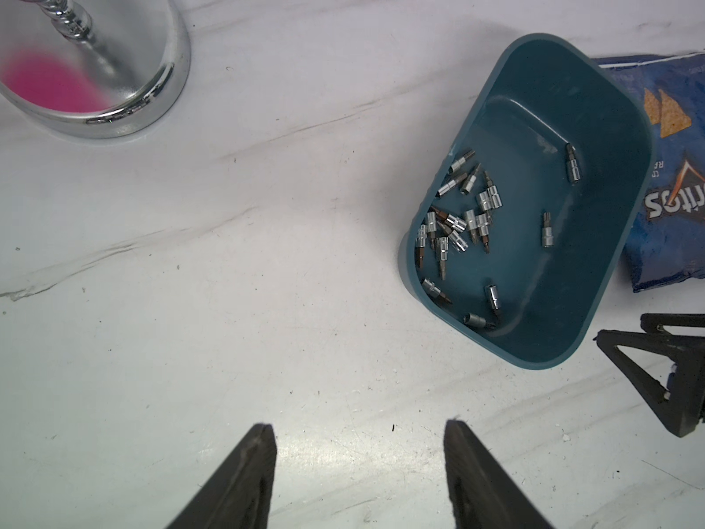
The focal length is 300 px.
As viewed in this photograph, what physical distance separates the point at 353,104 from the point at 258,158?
0.102 metres

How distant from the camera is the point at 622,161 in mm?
287

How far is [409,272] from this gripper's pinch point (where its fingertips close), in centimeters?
13.8

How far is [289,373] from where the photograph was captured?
0.851 feet

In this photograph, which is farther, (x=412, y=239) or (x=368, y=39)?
(x=368, y=39)

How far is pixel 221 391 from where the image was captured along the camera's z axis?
0.248 m

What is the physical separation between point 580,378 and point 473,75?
31.3 centimetres

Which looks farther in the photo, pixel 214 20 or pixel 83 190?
pixel 214 20

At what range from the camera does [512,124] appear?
312 millimetres

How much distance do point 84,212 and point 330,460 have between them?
0.284m

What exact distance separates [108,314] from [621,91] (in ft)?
1.534

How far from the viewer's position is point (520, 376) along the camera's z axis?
0.302 meters

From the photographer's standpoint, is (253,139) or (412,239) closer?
(412,239)

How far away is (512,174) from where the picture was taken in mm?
308

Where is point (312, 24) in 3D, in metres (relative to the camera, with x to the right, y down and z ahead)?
(-0.038, -0.209, 0.275)

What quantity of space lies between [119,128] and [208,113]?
0.070 metres

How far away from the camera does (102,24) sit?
231mm

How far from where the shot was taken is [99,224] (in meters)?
0.235

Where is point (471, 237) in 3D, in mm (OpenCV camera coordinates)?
(117, -25, 295)

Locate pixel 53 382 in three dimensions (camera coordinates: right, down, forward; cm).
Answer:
(-23.4, 8.6, 22.5)

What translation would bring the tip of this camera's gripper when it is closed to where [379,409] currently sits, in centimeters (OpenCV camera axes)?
(2.6, 7.5, 17.8)

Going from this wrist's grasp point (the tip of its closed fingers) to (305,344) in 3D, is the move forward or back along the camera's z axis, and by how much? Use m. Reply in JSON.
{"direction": "forward", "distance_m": 0.168}

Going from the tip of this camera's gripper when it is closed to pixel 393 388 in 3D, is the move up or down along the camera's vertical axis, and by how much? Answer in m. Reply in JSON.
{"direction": "down", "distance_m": 0.058}

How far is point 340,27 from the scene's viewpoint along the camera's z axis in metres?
0.280

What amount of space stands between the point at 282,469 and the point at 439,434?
0.481 ft
